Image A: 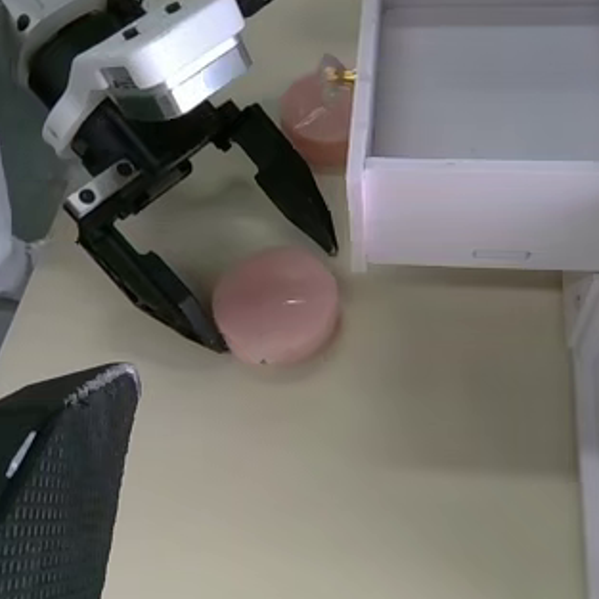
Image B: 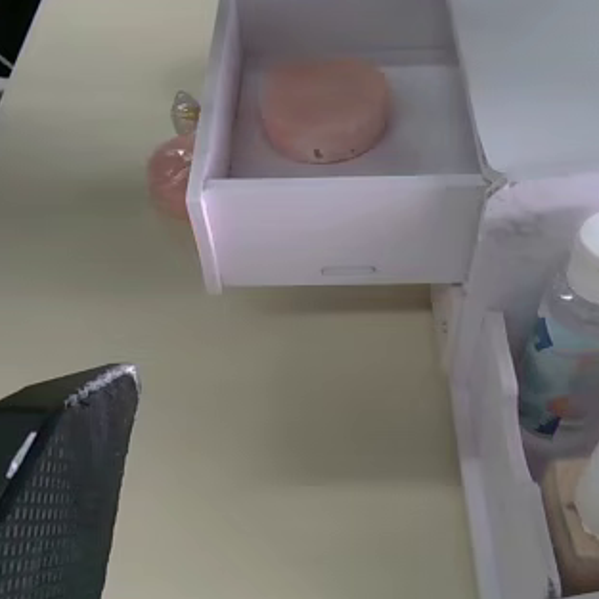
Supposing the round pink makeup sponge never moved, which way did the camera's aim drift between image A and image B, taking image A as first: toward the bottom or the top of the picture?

the bottom

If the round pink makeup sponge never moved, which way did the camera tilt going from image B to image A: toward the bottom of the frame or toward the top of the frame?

toward the top of the frame

